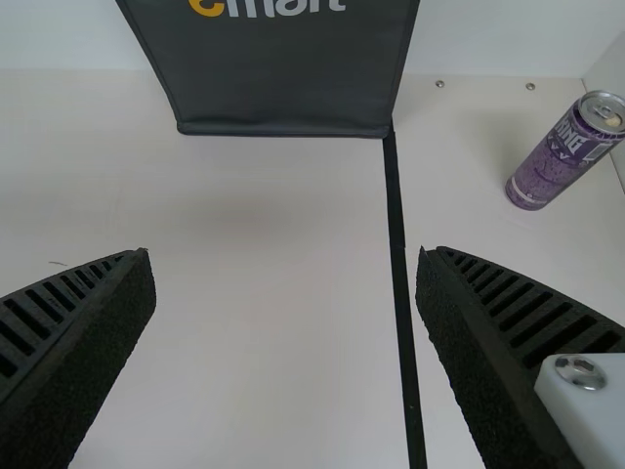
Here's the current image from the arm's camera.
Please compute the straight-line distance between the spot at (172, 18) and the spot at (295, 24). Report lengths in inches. 4.8 inches.
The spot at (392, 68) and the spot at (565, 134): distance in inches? 7.8 inches.
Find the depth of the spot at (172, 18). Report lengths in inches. 14.9 inches.
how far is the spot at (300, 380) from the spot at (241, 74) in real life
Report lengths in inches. 13.8 inches.
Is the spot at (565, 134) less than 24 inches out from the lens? Yes.
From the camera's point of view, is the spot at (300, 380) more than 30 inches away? No.
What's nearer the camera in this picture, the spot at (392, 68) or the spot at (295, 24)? The spot at (295, 24).
